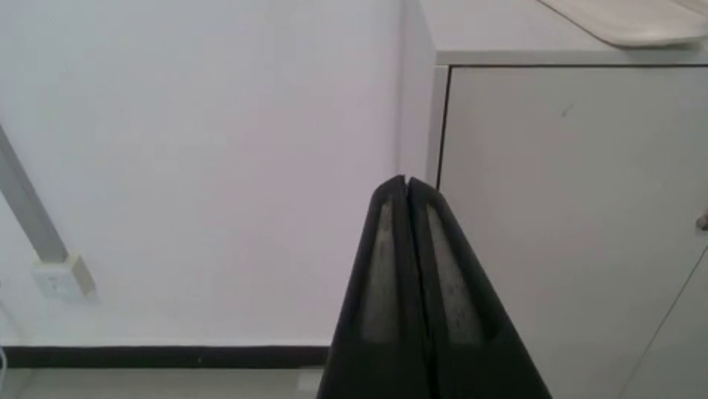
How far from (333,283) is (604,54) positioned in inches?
20.46

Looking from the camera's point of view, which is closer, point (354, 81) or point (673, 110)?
point (673, 110)

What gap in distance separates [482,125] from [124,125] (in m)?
0.449

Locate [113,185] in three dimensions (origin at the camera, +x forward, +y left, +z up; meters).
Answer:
(0.627, 0.306, 0.018)

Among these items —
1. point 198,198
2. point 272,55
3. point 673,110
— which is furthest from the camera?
point 198,198

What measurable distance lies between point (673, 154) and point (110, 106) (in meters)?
0.557

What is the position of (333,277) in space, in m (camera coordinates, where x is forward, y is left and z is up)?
(0.717, 0.030, -0.115)

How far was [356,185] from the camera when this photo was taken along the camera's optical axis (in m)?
0.621

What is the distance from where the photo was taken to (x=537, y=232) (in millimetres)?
357

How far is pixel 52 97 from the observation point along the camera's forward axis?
1.845 feet

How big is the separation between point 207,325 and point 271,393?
0.514 feet

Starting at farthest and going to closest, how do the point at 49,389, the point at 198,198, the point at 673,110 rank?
1. the point at 49,389
2. the point at 198,198
3. the point at 673,110

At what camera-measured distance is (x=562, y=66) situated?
288 mm

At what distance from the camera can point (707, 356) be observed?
447 mm

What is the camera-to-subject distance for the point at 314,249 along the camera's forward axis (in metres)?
0.685

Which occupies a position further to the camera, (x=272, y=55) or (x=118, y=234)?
(x=118, y=234)

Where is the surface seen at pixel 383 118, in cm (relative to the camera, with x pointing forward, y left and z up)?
(57.0, -3.3, 9.4)

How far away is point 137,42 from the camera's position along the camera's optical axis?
528 mm

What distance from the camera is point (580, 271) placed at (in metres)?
0.385

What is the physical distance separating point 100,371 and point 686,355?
2.793 ft

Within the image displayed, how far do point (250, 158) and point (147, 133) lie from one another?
0.122 m

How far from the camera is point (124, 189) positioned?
0.632 m

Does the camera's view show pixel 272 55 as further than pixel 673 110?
Yes
